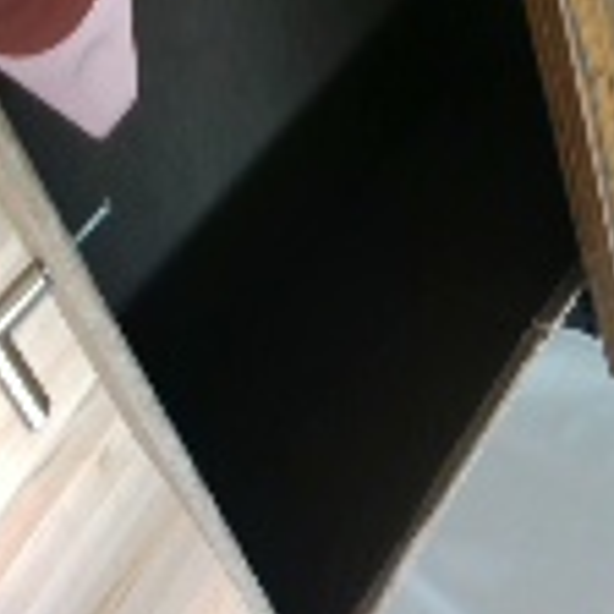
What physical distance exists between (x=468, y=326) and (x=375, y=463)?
0.067m

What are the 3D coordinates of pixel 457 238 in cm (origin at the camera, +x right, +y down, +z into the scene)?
(8.1, -2.7, 36.1)

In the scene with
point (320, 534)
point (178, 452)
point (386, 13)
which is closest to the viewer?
point (178, 452)

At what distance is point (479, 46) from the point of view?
0.440 m

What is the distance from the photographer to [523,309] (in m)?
0.304

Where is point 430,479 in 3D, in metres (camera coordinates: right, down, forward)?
(0.050, 0.053, 0.276)

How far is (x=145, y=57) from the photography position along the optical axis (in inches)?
14.71

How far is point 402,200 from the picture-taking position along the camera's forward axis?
408mm

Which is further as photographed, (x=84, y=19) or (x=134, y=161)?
(x=134, y=161)

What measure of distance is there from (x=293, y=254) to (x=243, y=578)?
22.5cm

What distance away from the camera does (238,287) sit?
419mm

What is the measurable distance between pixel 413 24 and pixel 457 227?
143 millimetres

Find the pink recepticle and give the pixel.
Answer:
(52, 41)

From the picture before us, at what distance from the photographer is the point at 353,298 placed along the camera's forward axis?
0.374 m

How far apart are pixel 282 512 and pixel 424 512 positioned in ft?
0.226

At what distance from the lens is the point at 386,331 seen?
34.5 centimetres

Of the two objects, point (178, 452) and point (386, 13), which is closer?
point (178, 452)

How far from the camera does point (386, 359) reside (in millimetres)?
332
